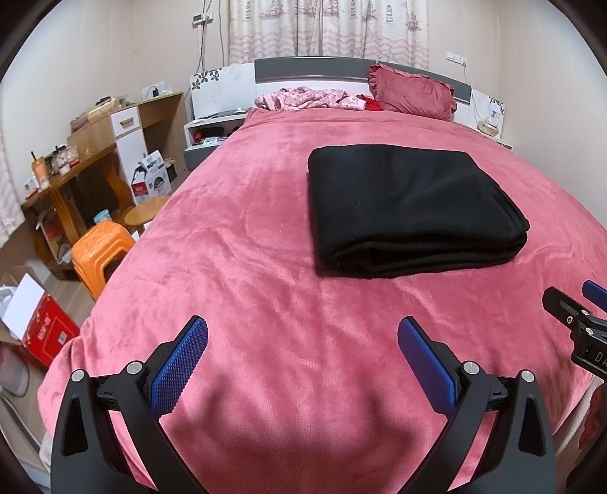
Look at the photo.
1. How far from the camera would you say the pink bedspread at column 247, row 266 is (centimeters)? Tell me briefly.
25.0 cm or so.
2. How far from the camera would you say point column 327, row 137 is (centimeters)? Tell me briefly.
59.5 cm or so.
3. How far from the camera would you say point column 425, row 296 is (centimeters)? Tell me briefly.
21.4 cm or so.
